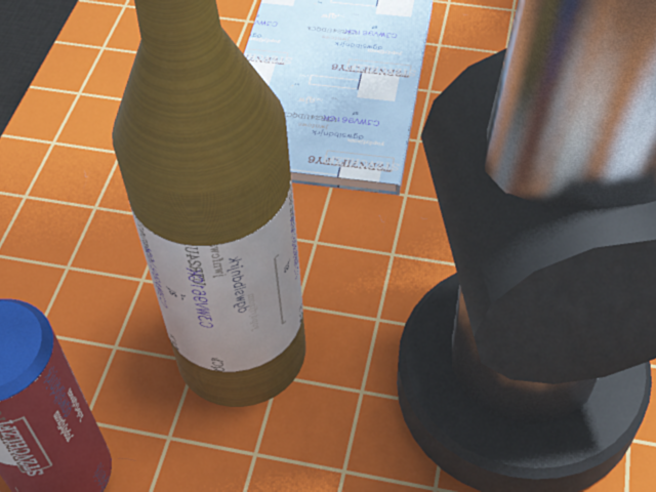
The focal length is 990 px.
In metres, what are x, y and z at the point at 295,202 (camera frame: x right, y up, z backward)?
(-0.021, 0.028, -0.644)

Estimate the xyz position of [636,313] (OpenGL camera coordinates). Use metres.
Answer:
(0.124, -0.027, -0.398)

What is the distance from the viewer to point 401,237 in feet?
2.049

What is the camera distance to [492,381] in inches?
19.17

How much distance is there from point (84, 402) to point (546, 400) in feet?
0.743

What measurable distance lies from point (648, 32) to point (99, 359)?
38.2cm

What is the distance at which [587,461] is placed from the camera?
49.3cm

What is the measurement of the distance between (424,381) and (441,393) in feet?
0.035

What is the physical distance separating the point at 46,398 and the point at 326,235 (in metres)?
0.240

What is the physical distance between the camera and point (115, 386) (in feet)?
1.855

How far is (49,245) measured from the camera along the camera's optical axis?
0.629 metres

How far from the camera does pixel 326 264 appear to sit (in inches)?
24.14

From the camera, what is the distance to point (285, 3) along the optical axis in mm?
748

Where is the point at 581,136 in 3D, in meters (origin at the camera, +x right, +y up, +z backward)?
(0.088, 0.038, -0.343)

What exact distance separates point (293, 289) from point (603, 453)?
0.176 m

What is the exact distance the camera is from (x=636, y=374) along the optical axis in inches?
20.51

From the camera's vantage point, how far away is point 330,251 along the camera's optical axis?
2.032ft
